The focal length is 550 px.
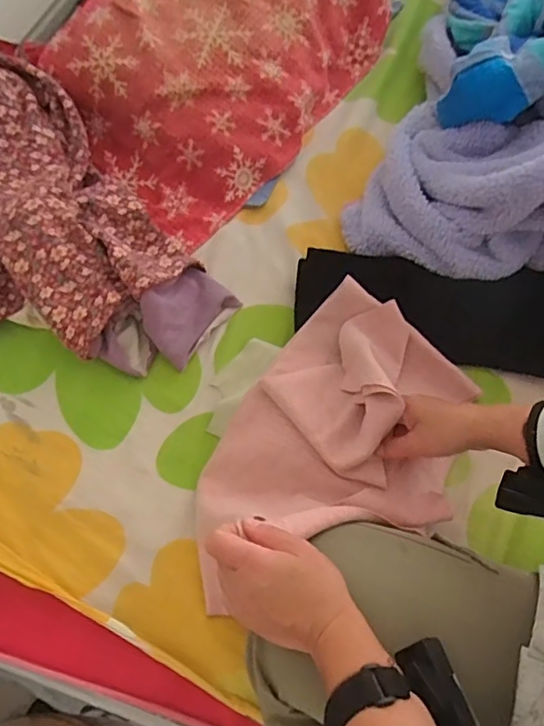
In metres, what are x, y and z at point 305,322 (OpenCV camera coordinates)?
(0.040, -0.045, 0.650)

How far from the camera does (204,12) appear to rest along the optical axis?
0.775 meters

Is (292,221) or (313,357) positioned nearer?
(313,357)

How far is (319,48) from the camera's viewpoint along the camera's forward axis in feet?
2.679

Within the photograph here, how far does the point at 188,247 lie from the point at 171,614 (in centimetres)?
44.0

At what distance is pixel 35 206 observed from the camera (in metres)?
0.627

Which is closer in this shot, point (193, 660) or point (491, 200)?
point (193, 660)

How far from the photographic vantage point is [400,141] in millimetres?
708

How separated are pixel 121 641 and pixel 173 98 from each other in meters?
0.646

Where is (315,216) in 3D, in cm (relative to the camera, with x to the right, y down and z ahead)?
(5.8, -19.0, 74.6)

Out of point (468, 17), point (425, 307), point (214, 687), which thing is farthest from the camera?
point (468, 17)

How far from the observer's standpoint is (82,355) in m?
0.624

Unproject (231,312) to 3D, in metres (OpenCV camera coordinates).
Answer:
(-0.049, -0.058, 0.681)

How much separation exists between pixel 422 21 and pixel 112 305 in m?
0.665

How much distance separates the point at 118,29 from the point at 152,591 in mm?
695

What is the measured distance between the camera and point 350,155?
77.4 cm

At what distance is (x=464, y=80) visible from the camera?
624 mm

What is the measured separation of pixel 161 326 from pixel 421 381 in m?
0.305

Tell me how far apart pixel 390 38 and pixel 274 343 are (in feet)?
1.778

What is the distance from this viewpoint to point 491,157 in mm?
646

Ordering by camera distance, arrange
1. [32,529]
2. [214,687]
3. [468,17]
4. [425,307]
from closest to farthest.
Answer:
[214,687], [32,529], [425,307], [468,17]

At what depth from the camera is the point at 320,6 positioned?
2.690 ft

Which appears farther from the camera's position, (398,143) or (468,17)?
(468,17)
